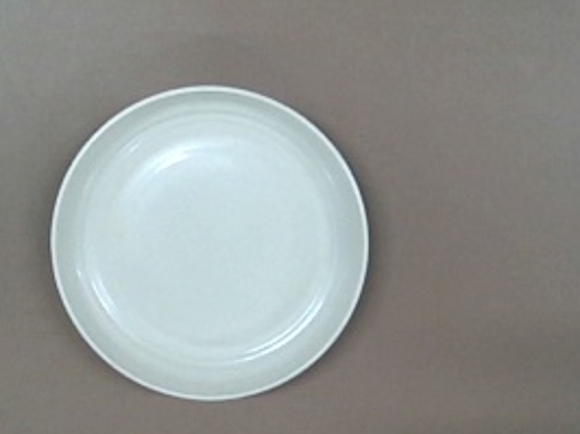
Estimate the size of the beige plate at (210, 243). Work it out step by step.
Real span ≈ 20.1 cm
Edge pixels: (97, 131), (322, 356)
Span in pixels = √((322 − 97)² + (356 − 131)²) = 318 px
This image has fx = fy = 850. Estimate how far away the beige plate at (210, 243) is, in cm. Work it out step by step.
Depth = focal length × real span / span in pixels = 850 × 20.1 / 318 = 53.7 cm
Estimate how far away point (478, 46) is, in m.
0.54
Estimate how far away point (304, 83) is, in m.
0.54
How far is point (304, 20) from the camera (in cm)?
53.5
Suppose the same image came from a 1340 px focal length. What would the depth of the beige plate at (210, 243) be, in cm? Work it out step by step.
Depth = focal length × real span / span in pixels = 1340 × 20.1 / 318 = 84.7 cm
